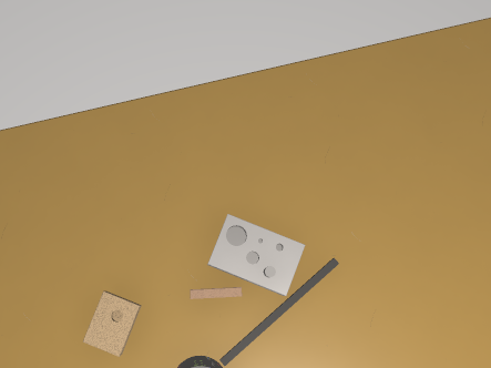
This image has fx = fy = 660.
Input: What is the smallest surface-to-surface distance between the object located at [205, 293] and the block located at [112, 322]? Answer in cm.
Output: approximately 5.9 cm
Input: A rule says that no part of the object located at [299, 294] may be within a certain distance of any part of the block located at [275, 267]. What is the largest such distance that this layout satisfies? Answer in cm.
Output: approximately 0.5 cm
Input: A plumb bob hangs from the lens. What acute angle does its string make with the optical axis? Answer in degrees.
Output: approximately 10°
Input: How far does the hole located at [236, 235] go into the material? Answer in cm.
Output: approximately 1.5 cm
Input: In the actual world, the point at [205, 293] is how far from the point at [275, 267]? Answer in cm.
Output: approximately 8.6 cm
